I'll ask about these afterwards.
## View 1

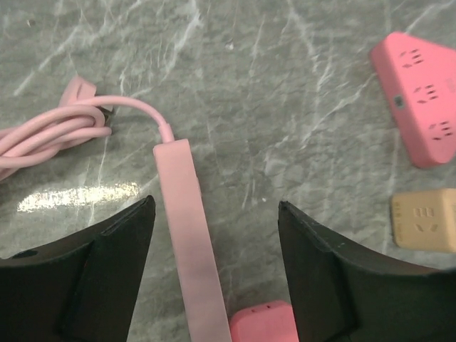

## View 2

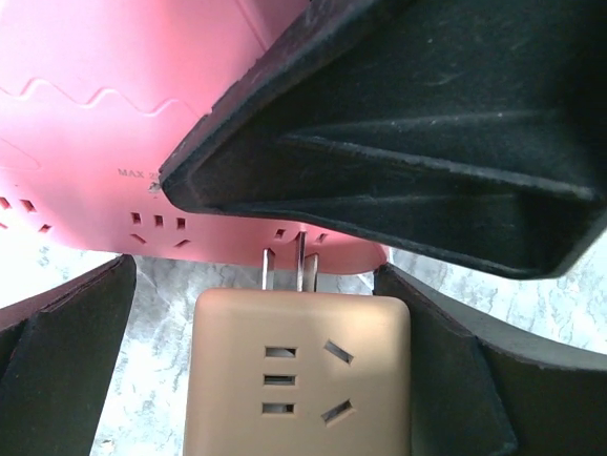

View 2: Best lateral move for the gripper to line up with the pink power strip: left.
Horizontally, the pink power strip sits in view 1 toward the right.
